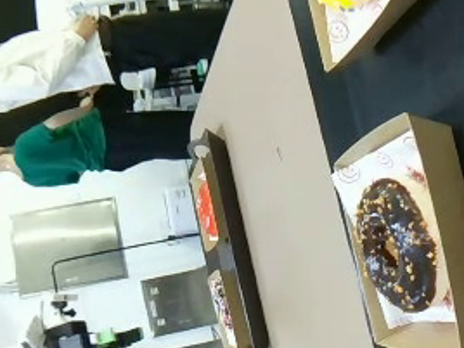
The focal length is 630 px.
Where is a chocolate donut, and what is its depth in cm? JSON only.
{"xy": [393, 234], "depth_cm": 41.1}
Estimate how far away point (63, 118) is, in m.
2.786
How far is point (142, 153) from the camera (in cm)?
305.3
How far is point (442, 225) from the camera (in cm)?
35.6
